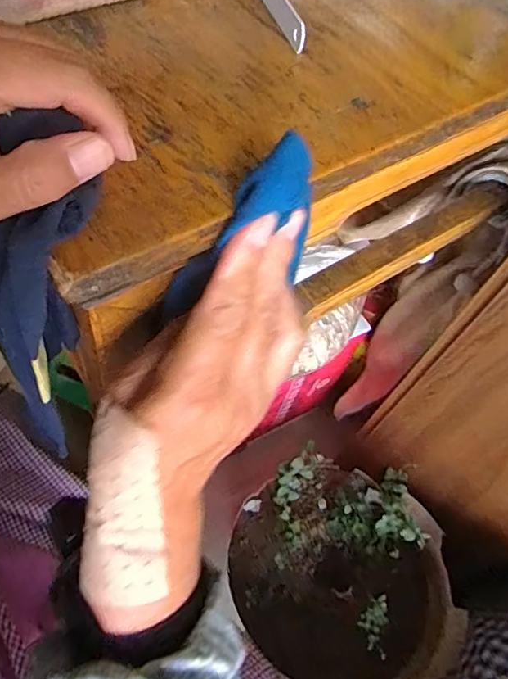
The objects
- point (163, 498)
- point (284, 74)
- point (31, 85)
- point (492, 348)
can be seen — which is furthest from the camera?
point (492, 348)

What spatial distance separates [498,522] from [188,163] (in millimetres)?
679

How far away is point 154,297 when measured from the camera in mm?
268

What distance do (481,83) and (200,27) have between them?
0.542ft

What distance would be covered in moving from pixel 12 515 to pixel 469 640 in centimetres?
55.5

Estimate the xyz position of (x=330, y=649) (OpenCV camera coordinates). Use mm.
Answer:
(99, 438, 805)

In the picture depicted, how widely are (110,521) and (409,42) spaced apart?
12.46 inches

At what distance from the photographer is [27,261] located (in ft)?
0.611

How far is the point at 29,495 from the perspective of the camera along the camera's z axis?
550 mm

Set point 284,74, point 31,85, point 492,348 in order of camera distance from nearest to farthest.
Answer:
point 31,85, point 284,74, point 492,348

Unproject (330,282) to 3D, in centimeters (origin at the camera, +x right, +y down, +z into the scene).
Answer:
(6.2, -5.5, 45.9)

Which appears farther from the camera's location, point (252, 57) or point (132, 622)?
point (252, 57)

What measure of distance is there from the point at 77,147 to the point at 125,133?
32 mm

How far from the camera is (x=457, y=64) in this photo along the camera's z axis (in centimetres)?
29.9

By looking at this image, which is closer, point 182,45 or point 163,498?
point 163,498

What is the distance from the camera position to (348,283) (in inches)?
18.14

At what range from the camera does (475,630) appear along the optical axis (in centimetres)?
69.0

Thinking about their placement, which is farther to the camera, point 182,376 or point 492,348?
point 492,348

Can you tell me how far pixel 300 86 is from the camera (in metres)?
0.271

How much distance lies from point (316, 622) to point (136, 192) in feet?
2.692

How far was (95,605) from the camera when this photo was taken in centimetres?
25.0

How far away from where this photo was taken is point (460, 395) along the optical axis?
66.7 cm

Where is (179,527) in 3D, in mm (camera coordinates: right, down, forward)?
(-40, 90, 258)
